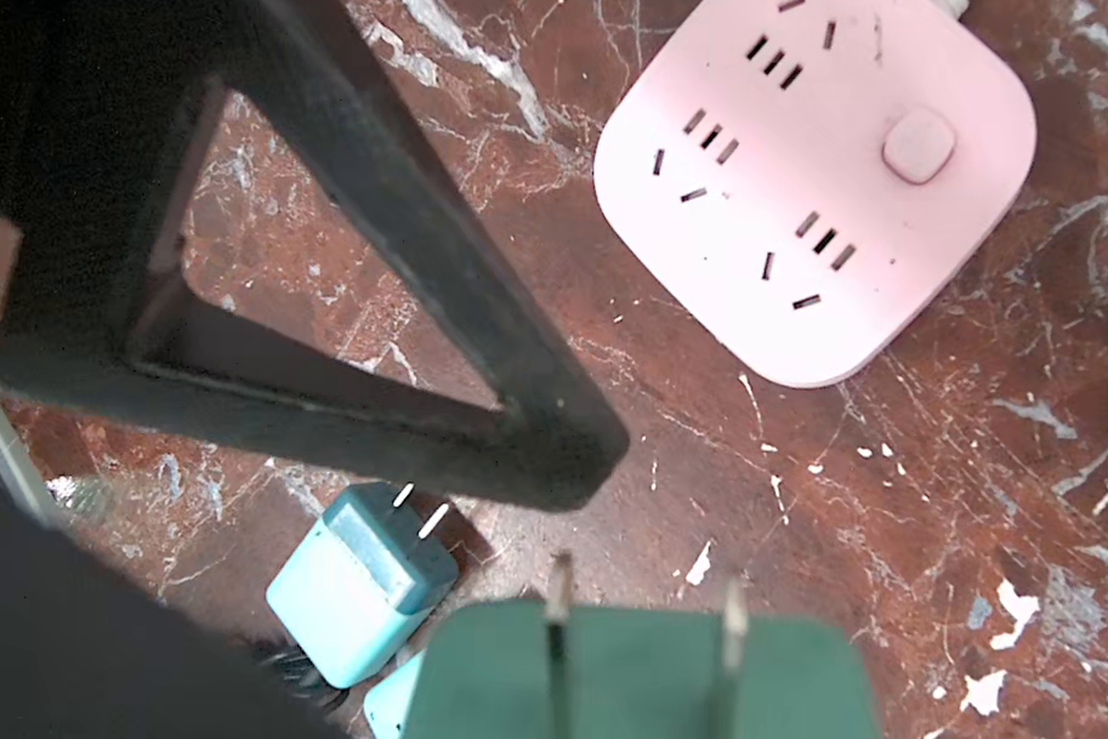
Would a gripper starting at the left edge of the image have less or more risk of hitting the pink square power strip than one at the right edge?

less

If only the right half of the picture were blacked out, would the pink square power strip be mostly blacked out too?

yes

